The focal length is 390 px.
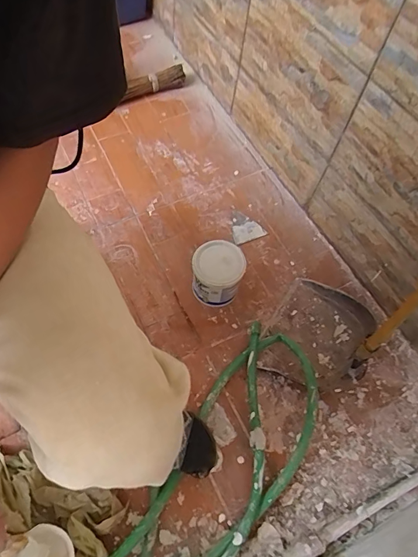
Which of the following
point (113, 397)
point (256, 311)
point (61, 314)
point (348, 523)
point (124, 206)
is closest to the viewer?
point (113, 397)

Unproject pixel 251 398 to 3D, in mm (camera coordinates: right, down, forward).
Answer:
(83, 238, 755)

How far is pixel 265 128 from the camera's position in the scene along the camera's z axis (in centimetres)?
108.9

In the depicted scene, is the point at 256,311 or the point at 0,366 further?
the point at 256,311

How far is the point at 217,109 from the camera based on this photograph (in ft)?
4.10

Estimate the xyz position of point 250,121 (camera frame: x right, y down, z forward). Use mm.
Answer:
(117, -447, 1140)

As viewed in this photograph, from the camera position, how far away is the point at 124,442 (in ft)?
0.93

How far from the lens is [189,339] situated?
33.31 inches

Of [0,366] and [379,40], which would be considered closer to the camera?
[0,366]

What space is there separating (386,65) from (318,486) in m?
0.77

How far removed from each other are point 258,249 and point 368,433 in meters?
0.48

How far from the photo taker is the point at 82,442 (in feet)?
0.90

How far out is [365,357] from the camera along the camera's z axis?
76.9 cm

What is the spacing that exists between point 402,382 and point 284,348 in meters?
0.27

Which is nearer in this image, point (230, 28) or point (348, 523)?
point (348, 523)

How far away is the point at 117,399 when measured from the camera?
292 mm

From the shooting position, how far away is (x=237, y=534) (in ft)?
2.12

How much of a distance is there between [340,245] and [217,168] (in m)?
0.40

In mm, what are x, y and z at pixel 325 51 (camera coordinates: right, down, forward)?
(232, -454, 812)

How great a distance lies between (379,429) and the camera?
0.79 m

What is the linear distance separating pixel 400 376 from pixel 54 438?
31.06 inches

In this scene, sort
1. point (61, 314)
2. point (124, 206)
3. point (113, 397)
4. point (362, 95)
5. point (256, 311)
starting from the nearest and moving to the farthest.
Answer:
point (113, 397)
point (61, 314)
point (362, 95)
point (256, 311)
point (124, 206)

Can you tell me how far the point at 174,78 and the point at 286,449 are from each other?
1129 millimetres
